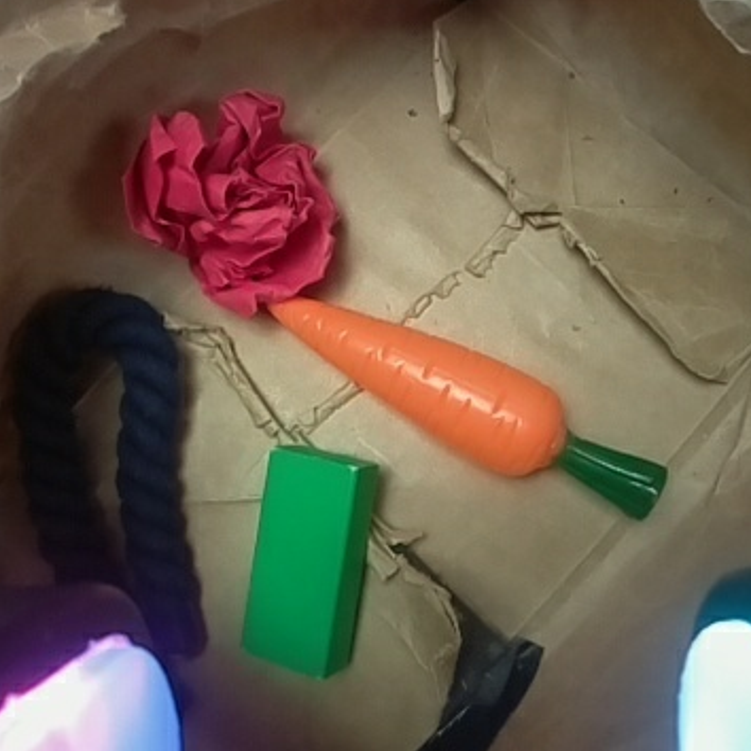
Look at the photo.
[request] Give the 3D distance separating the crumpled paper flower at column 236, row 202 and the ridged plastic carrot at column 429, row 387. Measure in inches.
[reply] 2.9 in
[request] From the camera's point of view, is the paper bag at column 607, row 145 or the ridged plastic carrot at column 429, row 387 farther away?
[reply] The paper bag
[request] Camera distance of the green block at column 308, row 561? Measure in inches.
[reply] 7.7 in
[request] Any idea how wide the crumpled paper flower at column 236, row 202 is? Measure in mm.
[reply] 54 mm
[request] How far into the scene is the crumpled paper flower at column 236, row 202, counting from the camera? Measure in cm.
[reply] 18.8 cm
